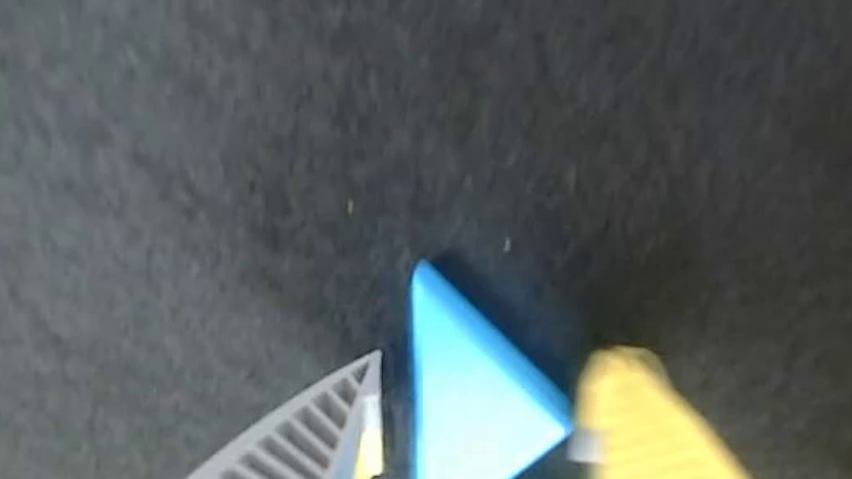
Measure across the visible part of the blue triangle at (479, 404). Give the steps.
True size: about 2.2 cm
Endpoints: (412, 404), (569, 404)
Size in the image = 569 - 412 = 157 px
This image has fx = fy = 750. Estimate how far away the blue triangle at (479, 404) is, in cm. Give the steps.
Depth = focal length * true size / size in the image = 750 * 2.2 / 157 = 10.5 cm
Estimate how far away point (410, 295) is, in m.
0.10
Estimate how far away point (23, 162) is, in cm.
9.8
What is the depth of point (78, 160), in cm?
9.8
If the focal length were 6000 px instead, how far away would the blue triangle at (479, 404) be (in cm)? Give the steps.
Depth = focal length * true size / size in the image = 6000 * 2.2 / 157 = 84.1 cm
